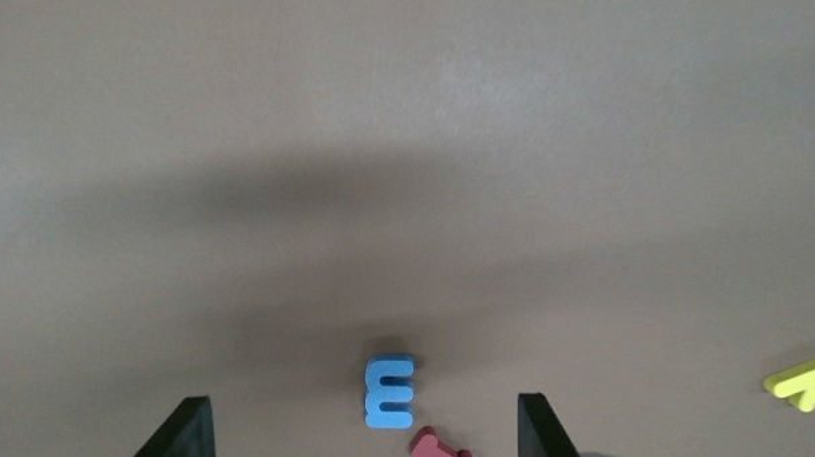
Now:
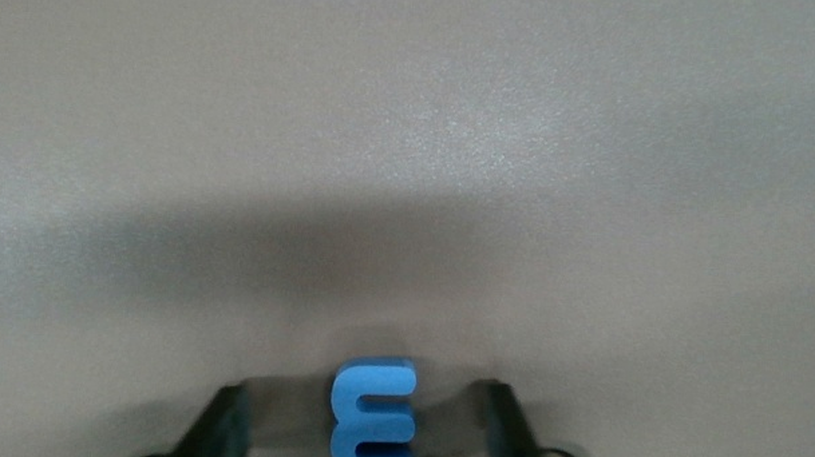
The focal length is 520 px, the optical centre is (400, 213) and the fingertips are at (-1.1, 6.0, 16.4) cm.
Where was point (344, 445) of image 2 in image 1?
[373, 403]
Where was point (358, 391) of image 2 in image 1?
[381, 374]
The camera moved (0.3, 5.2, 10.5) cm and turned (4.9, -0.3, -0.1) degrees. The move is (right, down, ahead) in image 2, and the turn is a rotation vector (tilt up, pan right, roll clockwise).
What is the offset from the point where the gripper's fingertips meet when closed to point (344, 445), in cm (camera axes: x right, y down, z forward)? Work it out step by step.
Same point in image 1: (373, 403)
Lens distortion: small
Without the rotation = (373, 403) rotated by (-4.9, 0.3, 0.1) degrees = (374, 455)
Parallax in x = 374 - 344 = 30 px
Pixels from centre = 374 - 400 = -26 px
Depth = (focal length * move right - pixels from centre * move ahead) / parallax = (520 * 0.3 - (-26) * 10.5) / 30 = (156 - (-273)) / 30 = 429 / 30 = 14.3 cm
Right of the camera = (x - centre x) * depth / focal length = (344 - 400) * 14.3 / 520 = -1.5 cm
Down from the camera = (y - centre y) * depth / focal length = (445 - 213) * 14.3 / 520 = 6.4 cm
Offset = (right, down, depth) - fingertips = (-1.5, 6.4, 14.3) - (-1.1, 6.0, 16.4) = (-0.4, 0.4, -2.1) cm
Between the fingers? yes
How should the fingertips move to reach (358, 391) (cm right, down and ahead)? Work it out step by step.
Same point in image 1: (381, 374)
Lens distortion: small
Without the rotation = (381, 374) rotated by (-4.9, 0.3, 0.1) degrees = (383, 424)
Parallax in y = 424 - 391 = 33 px
Pixels from centre = 424 - 213 = 211 px
Depth = (focal length * move down - pixels from centre * move ahead) / parallax = (520 * 5.2 - 211 * 10.5) / 33 = (2704 - 2215.5) / 33 = 488.5 / 33 = 14.8 cm
Right of the camera = (x - centre x) * depth / focal length = (358 - 400) * 14.8 / 520 = -1.2 cm
Down from the camera = (y - centre y) * depth / focal length = (391 - 213) * 14.8 / 520 = 5.1 cm
Offset = (right, down, depth) - fingertips = (-1.2, 5.1, 14.8) - (-1.1, 6.0, 16.4) = (-0.1, -0.9, -1.6) cm
Between the fingers? maybe
